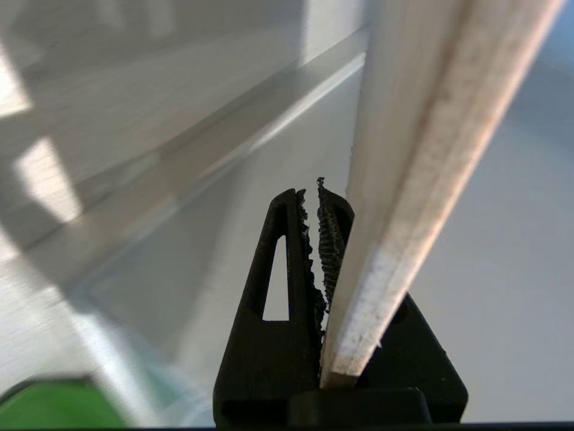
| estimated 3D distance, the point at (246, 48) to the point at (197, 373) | 11.0 inches. |
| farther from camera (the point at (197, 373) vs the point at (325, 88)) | The point at (325, 88). |
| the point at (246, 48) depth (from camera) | 14.1 inches. |
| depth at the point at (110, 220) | 11.5 inches. |
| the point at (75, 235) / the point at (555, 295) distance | 13.8 inches. |
